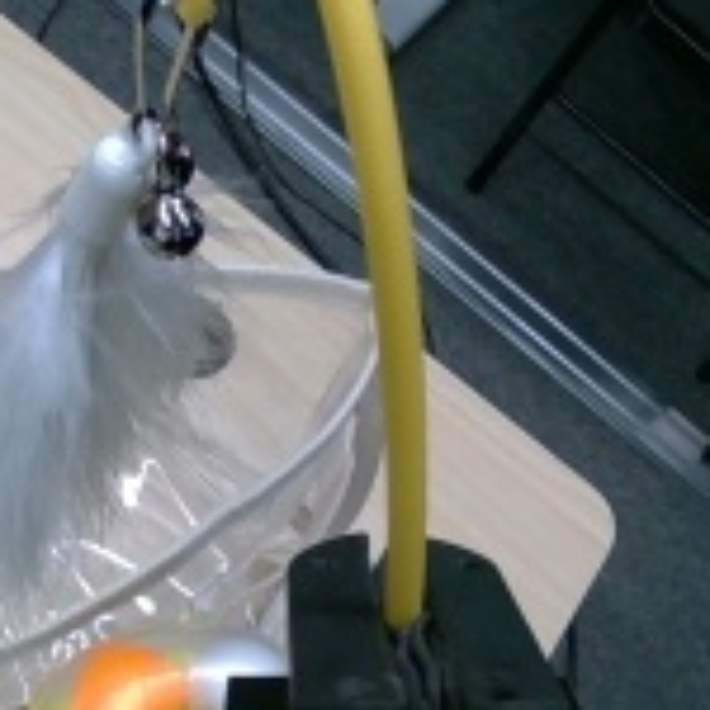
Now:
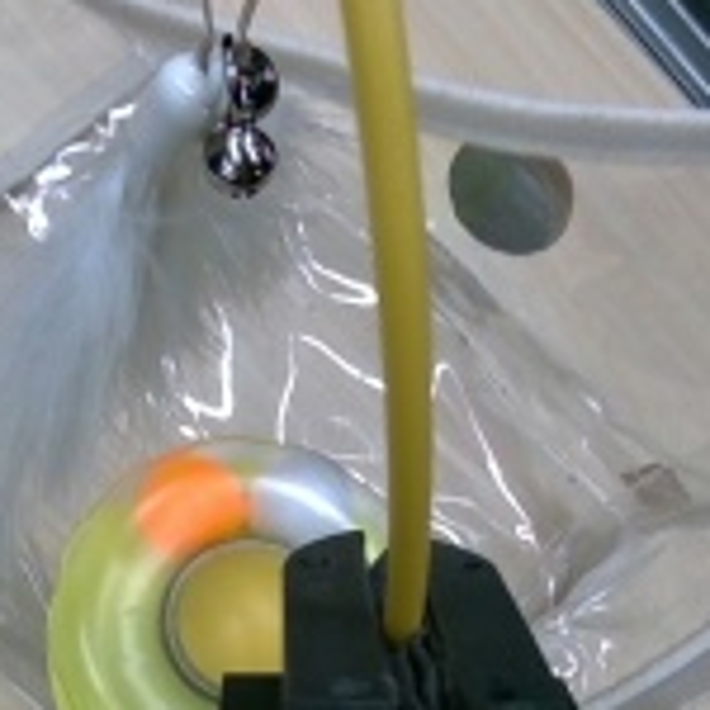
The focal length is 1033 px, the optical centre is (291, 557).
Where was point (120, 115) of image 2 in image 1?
out of view
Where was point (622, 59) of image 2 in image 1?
[259, 236]
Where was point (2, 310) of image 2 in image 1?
out of view
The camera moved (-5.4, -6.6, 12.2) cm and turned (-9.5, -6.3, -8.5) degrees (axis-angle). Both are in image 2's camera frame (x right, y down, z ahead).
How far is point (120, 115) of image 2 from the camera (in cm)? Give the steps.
In image 1: out of view, so can't triangulate
Estimated depth ~ 35.1 cm
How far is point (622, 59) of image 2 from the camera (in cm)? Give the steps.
In image 1: (259, 236)
Lens distortion: small
Without the rotation = (259, 236) rotated by (9.5, 6.3, 8.5) degrees = (439, 42)
Parallax in x = 439 - 622 = -183 px
Pixels from centre = 439 - 291 = 148 px
Depth = (focal length * move right - pixels from centre * move ahead) / parallax = (1033 * (-5.4) - 148 * 12.2) / (-183) = (-5578.2 - 1805.6) / (-183) = -7383.8 / (-183) = 40.3 cm
